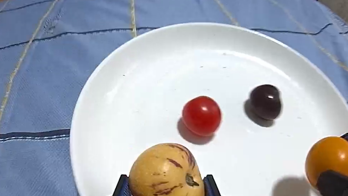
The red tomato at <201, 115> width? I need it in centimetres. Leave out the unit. 3.1
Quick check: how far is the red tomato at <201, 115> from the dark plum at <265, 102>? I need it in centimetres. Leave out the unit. 6.3
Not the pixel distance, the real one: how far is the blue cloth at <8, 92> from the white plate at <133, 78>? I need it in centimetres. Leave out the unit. 15.3
